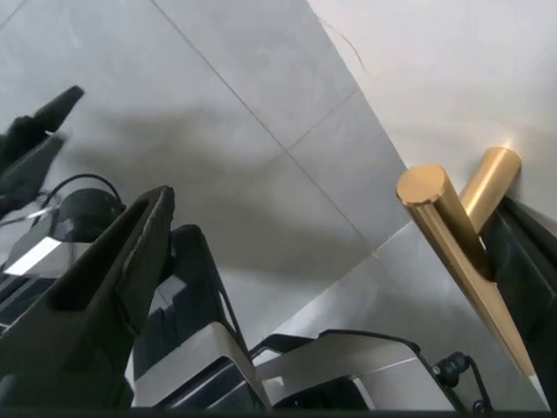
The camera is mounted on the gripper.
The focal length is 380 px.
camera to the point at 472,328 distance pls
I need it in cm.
70.5 cm
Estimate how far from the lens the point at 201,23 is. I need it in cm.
49.6 cm
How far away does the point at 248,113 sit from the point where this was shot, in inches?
23.4 in
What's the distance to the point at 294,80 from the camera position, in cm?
56.8 cm
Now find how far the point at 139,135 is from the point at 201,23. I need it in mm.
196 mm
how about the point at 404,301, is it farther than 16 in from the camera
Yes
